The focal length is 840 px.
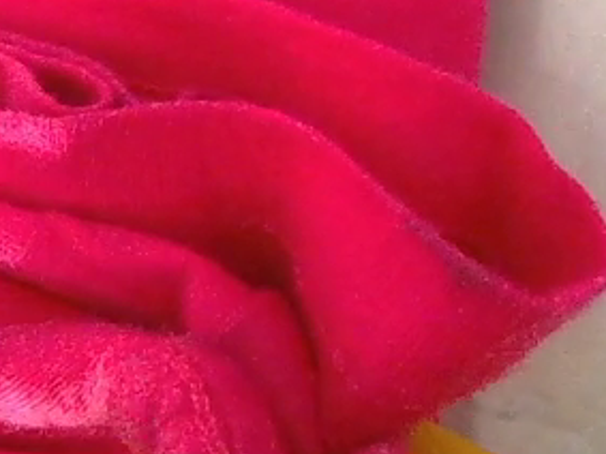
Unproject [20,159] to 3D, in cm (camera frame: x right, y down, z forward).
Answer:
(-3.4, -0.8, 10.2)

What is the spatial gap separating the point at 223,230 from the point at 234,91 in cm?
1.8

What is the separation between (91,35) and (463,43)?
1.90 inches

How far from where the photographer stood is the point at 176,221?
0.10 meters

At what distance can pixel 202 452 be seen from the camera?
76 mm

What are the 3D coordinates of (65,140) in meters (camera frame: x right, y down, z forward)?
(-0.028, -0.010, 0.099)

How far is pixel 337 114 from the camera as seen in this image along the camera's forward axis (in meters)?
0.10

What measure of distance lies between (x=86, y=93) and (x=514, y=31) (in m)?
0.05

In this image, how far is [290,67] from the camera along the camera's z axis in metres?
0.10

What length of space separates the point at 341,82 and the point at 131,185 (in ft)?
0.09

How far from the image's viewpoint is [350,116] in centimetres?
9.6

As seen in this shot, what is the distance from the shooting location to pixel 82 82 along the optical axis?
0.350 ft

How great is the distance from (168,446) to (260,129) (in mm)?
34

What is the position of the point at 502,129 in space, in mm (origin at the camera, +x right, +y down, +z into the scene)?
(22, -11, 91)

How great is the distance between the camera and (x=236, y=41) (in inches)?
3.98

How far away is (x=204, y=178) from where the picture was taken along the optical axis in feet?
0.31

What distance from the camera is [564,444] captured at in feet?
0.33
